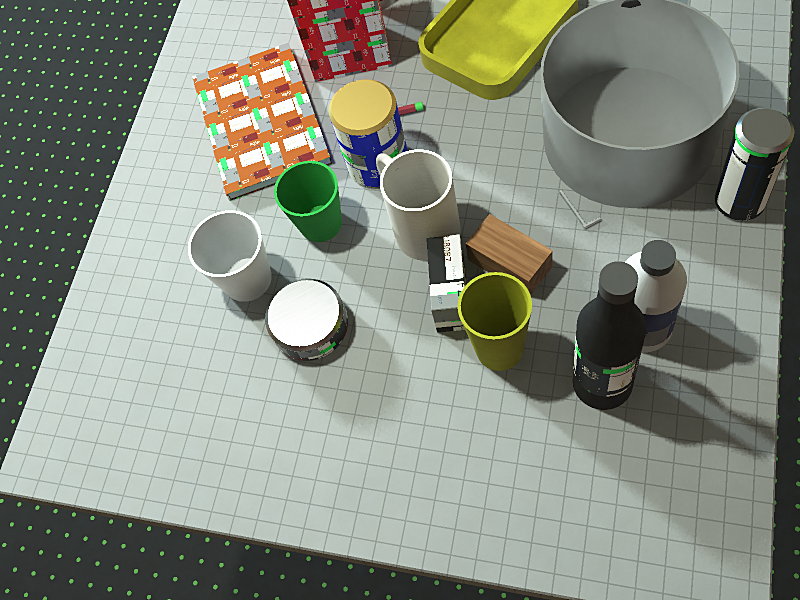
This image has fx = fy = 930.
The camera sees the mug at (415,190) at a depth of 102.5 cm.
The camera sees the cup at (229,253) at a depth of 103.9 cm.
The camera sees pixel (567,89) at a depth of 109.1 cm.
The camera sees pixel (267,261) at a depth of 101.1 cm.
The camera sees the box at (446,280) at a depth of 94.7 cm.
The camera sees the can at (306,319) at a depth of 97.4 cm.
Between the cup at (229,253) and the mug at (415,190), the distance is 22.0 cm.
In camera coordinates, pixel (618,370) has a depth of 82.8 cm.
